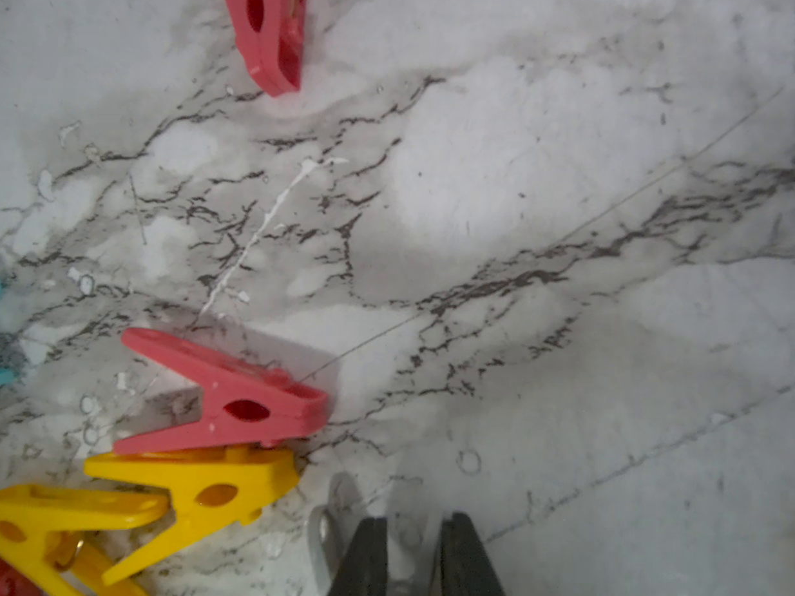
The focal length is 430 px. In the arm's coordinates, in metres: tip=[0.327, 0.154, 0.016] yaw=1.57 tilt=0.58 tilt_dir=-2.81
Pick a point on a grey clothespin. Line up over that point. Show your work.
Grey clothespin: pixel (411, 566)
Where the gripper would land: (422, 532)
Gap right in the image ~ -0.003 m
Gap up in the image ~ -0.007 m
Image right, in the arm's axes = (cos(yaw), sin(yaw)) = (cos(1.57), sin(1.57)) = (0.001, 1.000)
Image up, in the arm's axes = (-sin(yaw), cos(yaw)) = (-1.000, 0.001)
Move = gap right * image right + gap up * image up = -0.003 * (0.001, 1.000) + (-0.007) * (-1.000, 0.001) = (0.007, -0.003) m
Goal = tip + move = (0.327, 0.154) + (0.007, -0.003) = (0.334, 0.151) m
Length of the move = sqrt(0.007**2 + (-0.003)**2) = 0.008 m
Lined up before moving (within 0.02 m)? 0.008 < 0.02, so yes
